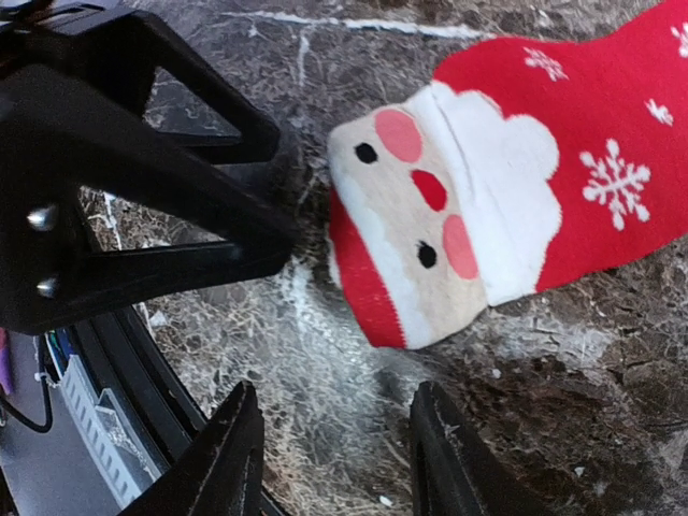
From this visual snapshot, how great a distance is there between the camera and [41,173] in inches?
2.03

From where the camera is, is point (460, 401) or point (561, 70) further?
point (460, 401)

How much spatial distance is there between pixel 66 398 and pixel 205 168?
270 mm

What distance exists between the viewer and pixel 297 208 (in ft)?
0.497

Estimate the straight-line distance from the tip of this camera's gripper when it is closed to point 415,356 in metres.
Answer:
0.049

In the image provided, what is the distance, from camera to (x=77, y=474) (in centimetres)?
21.4

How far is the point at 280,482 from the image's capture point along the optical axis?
13.8 cm

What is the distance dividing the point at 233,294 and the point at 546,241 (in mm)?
127

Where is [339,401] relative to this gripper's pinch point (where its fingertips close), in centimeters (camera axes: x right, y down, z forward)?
(0.1, 2.4, 5.1)

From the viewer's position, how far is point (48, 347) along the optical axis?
0.844ft

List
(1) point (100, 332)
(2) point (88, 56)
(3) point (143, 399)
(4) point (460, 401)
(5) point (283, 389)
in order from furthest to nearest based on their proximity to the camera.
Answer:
1. (1) point (100, 332)
2. (3) point (143, 399)
3. (5) point (283, 389)
4. (4) point (460, 401)
5. (2) point (88, 56)

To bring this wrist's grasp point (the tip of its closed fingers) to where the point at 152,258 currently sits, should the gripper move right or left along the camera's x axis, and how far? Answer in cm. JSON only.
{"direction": "left", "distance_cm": 4.8}

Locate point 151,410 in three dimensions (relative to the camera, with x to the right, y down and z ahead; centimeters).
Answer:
(-10.3, 8.5, 17.9)

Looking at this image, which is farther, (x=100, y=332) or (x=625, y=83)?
(x=100, y=332)

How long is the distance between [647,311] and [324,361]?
0.384ft

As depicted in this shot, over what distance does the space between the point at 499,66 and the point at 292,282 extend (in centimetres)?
10.9

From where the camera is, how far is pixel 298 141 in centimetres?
15.6

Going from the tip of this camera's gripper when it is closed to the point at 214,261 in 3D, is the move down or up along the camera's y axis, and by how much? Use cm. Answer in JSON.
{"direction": "up", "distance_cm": 2.9}

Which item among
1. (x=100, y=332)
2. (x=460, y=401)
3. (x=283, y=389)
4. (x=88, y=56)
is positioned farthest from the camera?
(x=100, y=332)

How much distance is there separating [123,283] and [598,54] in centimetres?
16.6

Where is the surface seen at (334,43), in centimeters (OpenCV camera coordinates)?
(0.1, -10.3, 15.6)

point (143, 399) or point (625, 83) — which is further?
point (143, 399)

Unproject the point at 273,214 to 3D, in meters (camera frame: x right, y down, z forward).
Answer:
(-0.015, -0.011, 0.091)

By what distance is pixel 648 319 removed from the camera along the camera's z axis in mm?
87

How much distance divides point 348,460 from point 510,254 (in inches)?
3.72

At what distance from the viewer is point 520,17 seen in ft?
0.382

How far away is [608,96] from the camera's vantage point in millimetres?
86
